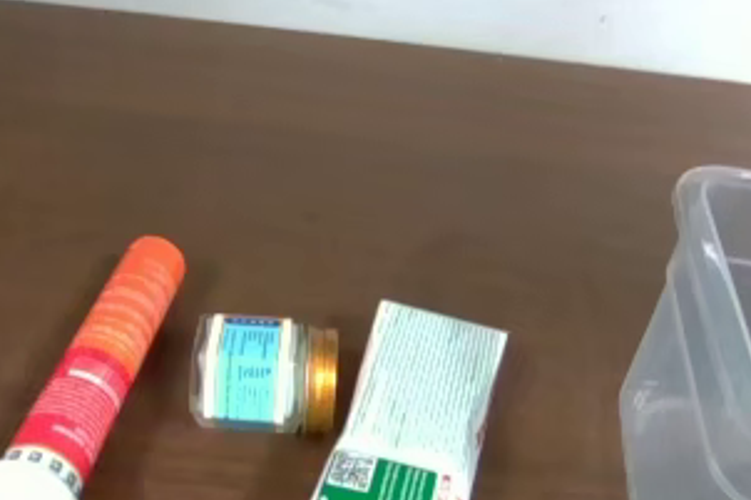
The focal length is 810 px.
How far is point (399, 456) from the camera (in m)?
0.262
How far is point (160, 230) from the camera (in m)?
0.402
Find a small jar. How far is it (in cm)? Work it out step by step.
Pixel: (259, 354)
Endpoints: (192, 369), (333, 378)
Apparent size = sqrt((333 - 192)**2 + (378 - 369)**2) = 141 px
Actual size ~ 5.0 cm
Distance from the camera = focal length * actual size / apparent size = 810 * 5.0 / 141 = 28.7 cm
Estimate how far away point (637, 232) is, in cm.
42.5
